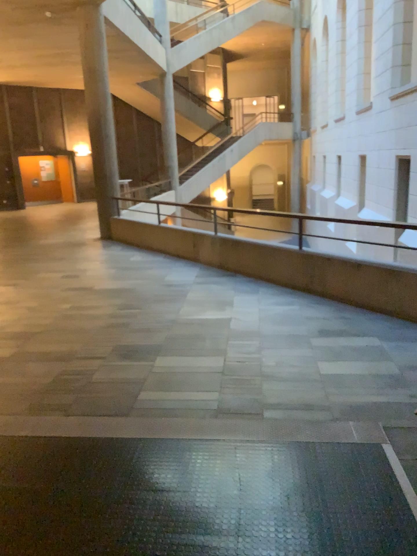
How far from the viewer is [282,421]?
2.96 meters

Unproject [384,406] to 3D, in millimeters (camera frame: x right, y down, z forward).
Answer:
(1176, 893, 3096)

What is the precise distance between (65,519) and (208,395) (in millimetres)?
1389

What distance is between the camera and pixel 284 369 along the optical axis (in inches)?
146

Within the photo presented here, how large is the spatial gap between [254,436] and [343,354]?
146 centimetres

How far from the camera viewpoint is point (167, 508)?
7.24ft

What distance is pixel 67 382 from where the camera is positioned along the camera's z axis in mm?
3637

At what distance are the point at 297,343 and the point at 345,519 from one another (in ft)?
7.12

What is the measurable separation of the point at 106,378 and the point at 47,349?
896 mm

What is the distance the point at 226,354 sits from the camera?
4.05m

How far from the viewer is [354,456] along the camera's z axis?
256 centimetres

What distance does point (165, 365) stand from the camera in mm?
3885

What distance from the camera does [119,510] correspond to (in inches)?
87.0

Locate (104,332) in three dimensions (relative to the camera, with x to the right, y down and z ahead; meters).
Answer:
(-1.03, 0.60, 4.66)

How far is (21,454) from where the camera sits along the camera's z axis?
2.71 m

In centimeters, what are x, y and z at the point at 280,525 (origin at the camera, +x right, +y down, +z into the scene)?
(32, 113, 208)

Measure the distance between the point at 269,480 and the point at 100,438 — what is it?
1.07 meters
